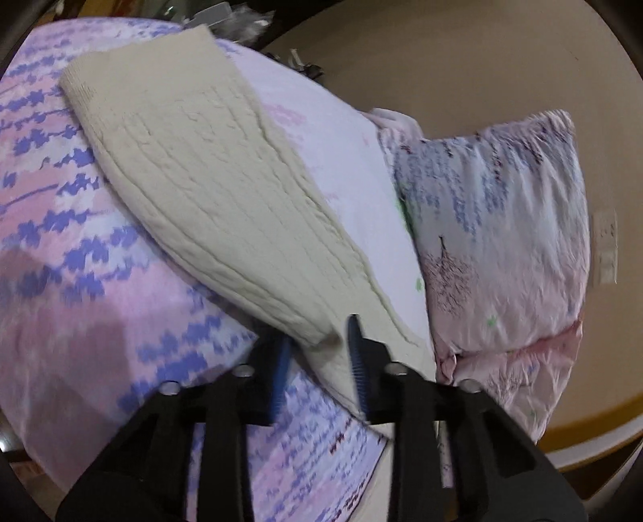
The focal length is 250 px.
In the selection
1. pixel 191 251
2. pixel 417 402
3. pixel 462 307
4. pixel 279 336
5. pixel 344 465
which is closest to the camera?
pixel 417 402

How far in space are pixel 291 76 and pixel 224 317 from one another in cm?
20.3

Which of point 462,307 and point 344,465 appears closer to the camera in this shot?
point 344,465

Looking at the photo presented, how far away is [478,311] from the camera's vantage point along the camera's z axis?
33.8 centimetres

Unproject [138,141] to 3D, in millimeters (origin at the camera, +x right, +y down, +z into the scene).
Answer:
(-67, -44, 64)

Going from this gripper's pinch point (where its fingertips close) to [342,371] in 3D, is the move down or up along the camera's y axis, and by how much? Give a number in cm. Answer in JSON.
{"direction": "down", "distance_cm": 3.4}

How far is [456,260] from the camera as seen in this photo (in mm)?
334

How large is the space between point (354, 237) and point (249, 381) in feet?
0.510

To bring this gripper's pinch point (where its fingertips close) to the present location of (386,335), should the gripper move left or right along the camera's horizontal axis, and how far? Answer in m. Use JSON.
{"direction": "right", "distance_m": 0.057}

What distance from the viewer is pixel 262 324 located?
113mm

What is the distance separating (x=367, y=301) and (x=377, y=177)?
173 mm

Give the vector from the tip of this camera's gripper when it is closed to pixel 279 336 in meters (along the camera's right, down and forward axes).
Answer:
(-0.018, -0.001, -0.024)

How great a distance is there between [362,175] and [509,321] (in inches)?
13.86

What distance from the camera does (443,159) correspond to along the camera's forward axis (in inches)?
12.40

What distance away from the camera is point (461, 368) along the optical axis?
1.398 feet

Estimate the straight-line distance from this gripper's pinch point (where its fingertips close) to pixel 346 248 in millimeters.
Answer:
60

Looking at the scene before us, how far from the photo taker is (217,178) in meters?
0.095

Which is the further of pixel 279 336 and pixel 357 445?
pixel 357 445

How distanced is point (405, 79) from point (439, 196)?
27.6cm

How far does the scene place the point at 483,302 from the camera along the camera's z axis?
33.0cm

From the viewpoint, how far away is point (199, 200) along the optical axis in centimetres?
8.5

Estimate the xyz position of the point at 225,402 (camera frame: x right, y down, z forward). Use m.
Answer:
(-0.029, 0.042, 0.062)

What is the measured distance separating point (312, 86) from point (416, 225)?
0.807 feet

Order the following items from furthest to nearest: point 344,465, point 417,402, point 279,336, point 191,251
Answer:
point 344,465
point 279,336
point 191,251
point 417,402

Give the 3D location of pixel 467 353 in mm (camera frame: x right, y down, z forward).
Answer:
(322, 202, 447)

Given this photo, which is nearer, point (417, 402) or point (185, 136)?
point (417, 402)

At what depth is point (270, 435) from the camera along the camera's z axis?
10.2cm
